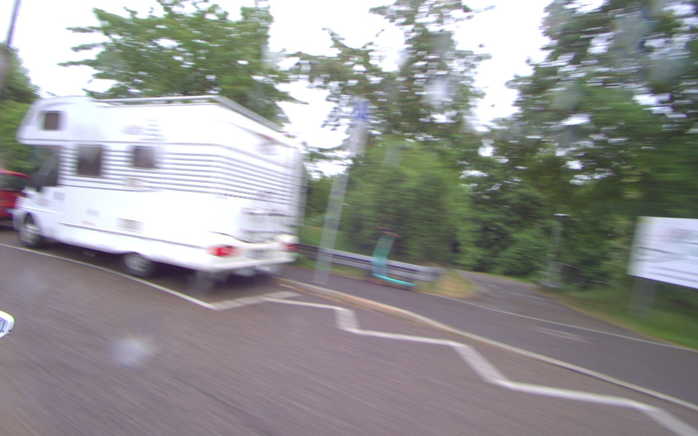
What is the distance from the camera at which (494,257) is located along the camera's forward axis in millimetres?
25985

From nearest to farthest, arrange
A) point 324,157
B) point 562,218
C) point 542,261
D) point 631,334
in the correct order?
point 631,334 < point 324,157 < point 542,261 < point 562,218

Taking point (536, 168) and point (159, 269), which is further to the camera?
point (536, 168)

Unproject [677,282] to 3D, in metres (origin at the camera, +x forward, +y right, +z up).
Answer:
(7.02, 6.39, -1.04)

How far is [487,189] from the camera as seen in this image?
28.4 m

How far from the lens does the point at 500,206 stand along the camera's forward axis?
1115 inches

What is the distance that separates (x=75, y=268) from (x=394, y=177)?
7.07 m

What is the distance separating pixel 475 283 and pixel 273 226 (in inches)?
306

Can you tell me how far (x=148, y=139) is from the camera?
19.1 feet

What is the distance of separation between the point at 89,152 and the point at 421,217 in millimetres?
7322

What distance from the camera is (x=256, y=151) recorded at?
20.0 feet

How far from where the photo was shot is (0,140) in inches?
470

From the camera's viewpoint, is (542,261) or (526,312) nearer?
(526,312)

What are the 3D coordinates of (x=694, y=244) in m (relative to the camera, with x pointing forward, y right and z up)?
(6.87, 6.58, -0.31)

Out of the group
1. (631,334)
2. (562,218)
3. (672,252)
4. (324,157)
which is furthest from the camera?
(562,218)

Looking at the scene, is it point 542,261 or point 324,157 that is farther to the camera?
point 542,261

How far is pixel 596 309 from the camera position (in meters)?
9.21

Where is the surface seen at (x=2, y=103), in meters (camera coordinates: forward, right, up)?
(12.91, -12.53, 4.31)

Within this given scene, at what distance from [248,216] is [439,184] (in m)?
5.72

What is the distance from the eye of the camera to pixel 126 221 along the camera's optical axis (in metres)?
6.04

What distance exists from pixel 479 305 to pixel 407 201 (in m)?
2.89

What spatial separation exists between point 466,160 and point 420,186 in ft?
9.63

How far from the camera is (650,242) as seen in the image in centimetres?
760
